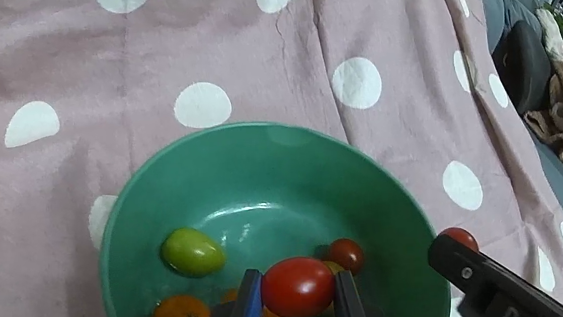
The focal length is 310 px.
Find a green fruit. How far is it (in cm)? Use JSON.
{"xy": [193, 251], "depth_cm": 19.7}
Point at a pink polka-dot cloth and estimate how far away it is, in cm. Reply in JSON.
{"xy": [200, 24], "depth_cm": 30.8}
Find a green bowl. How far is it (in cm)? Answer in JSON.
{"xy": [422, 226], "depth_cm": 20.2}
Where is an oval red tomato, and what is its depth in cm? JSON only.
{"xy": [299, 287], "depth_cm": 11.0}
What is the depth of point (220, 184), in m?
0.227
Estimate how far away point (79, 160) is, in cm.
21.2
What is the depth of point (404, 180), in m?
0.354
